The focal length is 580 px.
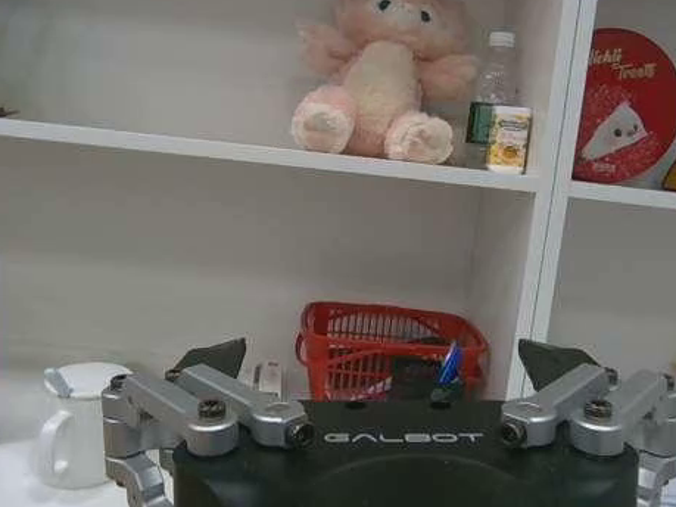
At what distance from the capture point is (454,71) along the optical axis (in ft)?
2.422

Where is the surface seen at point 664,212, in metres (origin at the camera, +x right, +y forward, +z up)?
(0.524, 0.901, 0.065)

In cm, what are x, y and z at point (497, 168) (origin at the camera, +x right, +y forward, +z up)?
(19.5, 69.5, 10.4)

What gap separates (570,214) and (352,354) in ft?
1.415

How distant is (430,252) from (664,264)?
386 mm

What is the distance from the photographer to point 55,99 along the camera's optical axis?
2.827 feet

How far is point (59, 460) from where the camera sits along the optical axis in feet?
1.869

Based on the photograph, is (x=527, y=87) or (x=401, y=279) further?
(x=401, y=279)

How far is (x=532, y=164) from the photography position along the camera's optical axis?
0.680m

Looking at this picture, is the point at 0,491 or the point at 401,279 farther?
the point at 401,279

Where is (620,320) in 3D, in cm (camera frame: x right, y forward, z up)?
(46.5, 93.7, -11.0)

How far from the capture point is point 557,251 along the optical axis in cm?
66.7

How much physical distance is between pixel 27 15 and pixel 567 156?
78.6 centimetres

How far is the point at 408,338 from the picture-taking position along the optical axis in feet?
3.005

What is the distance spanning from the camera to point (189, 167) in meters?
0.880

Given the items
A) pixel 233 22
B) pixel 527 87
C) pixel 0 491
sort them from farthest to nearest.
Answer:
pixel 233 22 > pixel 527 87 > pixel 0 491

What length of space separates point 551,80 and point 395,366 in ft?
1.254

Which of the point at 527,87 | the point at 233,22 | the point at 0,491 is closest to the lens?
the point at 0,491

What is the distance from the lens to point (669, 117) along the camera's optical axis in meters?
0.799

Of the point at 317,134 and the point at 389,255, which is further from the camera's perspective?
the point at 389,255

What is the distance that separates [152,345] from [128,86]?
1.326 feet

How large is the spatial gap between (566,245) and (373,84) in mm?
422

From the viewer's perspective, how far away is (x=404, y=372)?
70.4 centimetres
